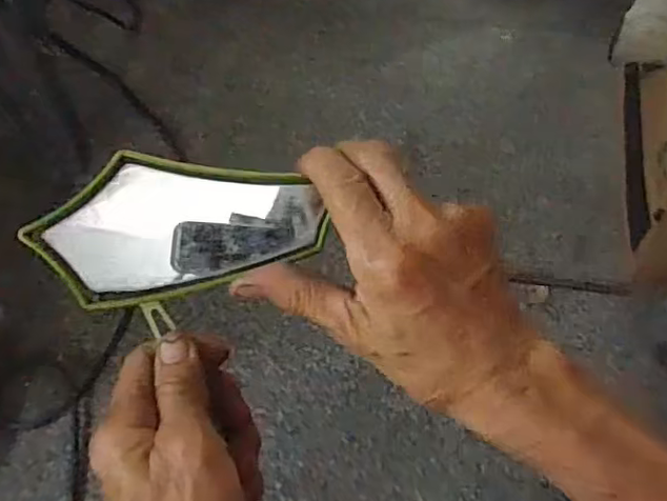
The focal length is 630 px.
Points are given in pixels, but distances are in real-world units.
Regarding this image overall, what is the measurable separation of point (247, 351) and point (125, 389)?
0.53 metres

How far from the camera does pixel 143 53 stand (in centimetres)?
107.4

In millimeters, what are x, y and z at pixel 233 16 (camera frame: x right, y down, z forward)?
(-190, -447, 1136)

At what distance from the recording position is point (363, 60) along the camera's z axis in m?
1.07

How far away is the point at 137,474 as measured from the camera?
275 millimetres

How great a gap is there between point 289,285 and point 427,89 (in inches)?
31.47

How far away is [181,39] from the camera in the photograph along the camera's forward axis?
1.10m

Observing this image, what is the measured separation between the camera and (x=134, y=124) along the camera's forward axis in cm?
99.8

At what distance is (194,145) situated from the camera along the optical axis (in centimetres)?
99.6

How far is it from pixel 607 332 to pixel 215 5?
2.859ft

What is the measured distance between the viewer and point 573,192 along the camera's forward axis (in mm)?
893

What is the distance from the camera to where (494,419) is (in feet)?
0.93

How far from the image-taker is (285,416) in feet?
2.66

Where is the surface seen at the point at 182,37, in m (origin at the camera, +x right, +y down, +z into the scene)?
(-0.275, -0.393, 1.102)

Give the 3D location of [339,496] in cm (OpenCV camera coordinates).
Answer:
(0.8, 26.3, 77.0)

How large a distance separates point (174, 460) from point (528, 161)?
782mm
